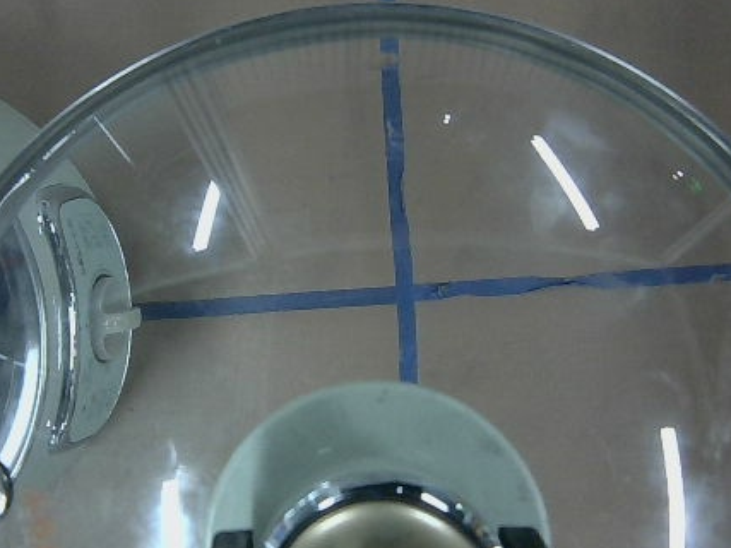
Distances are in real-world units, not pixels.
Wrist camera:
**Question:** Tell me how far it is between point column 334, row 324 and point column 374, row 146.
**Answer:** It's about 10.2 cm.

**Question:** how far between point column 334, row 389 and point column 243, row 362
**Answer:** That's roughly 28.3 cm.

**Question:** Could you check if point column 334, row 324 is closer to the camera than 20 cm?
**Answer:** no

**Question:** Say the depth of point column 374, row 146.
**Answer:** It's about 43.9 cm away.

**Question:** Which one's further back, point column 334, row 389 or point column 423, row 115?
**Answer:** I'd go with point column 423, row 115.

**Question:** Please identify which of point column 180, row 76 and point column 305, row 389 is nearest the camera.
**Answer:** Point column 180, row 76 is closer.

